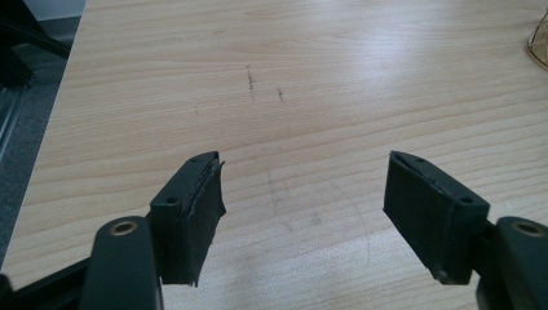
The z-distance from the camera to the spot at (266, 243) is 6 in.
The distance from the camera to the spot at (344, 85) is 9 in.
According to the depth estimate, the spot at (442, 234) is 3 in from the camera.
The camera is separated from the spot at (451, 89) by 8 in.
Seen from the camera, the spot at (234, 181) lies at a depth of 7 in.
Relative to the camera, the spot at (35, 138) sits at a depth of 38 in.
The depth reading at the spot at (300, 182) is 7 in.
